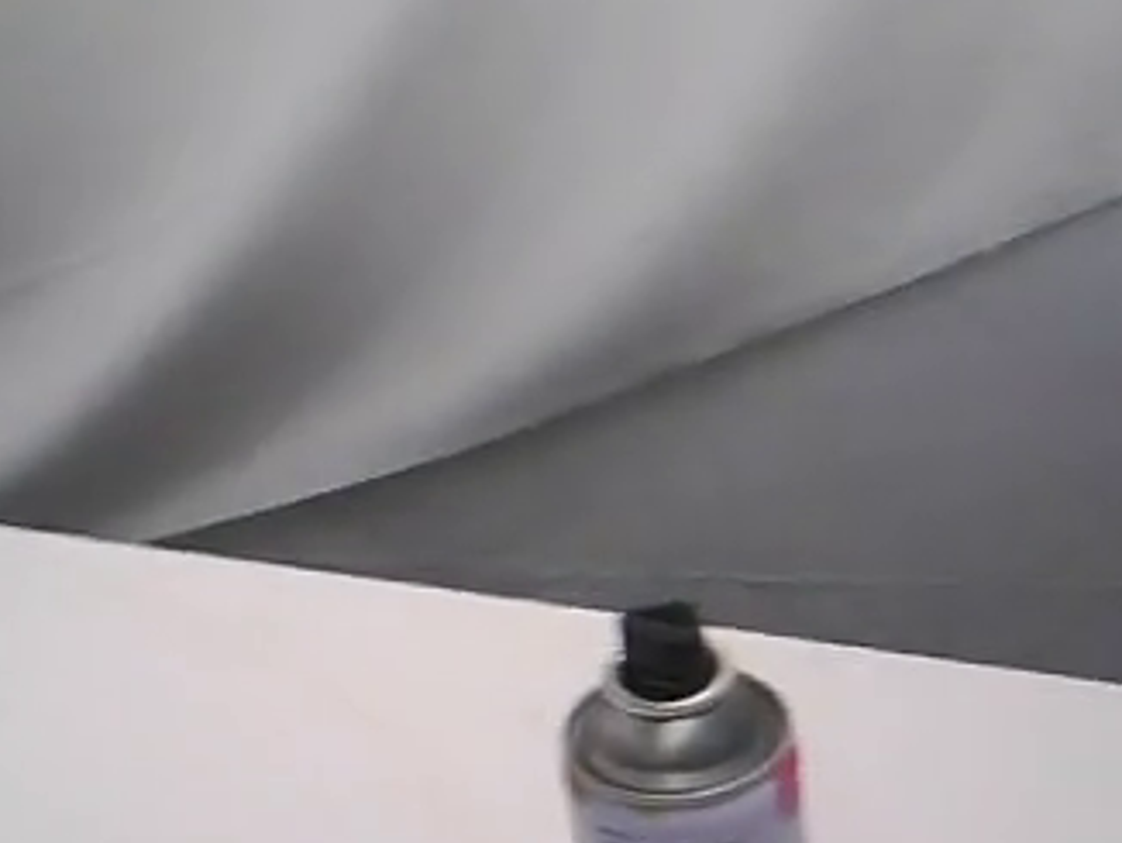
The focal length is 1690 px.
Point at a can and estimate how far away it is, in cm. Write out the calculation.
Location: (690, 810)
Endpoints: (568, 799), (798, 781)
Apparent span = √((798 − 568)² + (799 − 781)²) = 231 px
True span ≈ 5.6 cm
Depth = focal length × true span ÷ apparent span = 1690 × 5.6 ÷ 231 = 41.0 cm
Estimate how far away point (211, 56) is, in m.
0.875
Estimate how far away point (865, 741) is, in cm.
61.4
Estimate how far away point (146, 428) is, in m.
1.032
